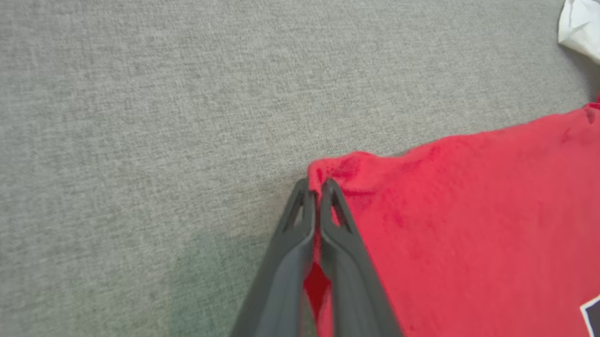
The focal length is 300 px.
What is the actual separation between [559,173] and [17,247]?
9.99 inches

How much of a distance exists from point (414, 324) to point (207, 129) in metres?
0.112

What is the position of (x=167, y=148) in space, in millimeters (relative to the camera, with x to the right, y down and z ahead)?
(-49, -8, 113)

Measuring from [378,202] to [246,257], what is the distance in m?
0.061

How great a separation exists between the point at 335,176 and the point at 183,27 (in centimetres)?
9.3

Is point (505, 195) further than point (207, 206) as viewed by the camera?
Yes

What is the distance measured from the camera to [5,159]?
97mm

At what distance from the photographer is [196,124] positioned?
0.119 m

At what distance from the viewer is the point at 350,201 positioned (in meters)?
0.127

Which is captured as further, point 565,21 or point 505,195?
point 565,21

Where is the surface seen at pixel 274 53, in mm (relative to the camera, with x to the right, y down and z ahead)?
(-12, -54, 141)

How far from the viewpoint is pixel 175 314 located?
0.318 feet

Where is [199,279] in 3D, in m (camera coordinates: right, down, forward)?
(-0.034, 0.038, 0.102)

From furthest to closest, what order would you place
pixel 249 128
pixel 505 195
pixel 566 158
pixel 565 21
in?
pixel 565 21
pixel 566 158
pixel 505 195
pixel 249 128

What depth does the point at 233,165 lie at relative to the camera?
0.118m

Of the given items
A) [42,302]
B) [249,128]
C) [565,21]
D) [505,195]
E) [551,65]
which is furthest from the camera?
[565,21]

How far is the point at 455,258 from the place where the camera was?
5.17 inches

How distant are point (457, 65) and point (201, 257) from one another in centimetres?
17.5

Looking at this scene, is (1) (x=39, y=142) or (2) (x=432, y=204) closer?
(1) (x=39, y=142)

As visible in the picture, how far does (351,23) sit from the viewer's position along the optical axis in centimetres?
16.4

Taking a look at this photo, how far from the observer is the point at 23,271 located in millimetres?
89

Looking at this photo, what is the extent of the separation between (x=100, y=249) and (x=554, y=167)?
0.750 feet

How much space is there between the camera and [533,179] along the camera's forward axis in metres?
0.162
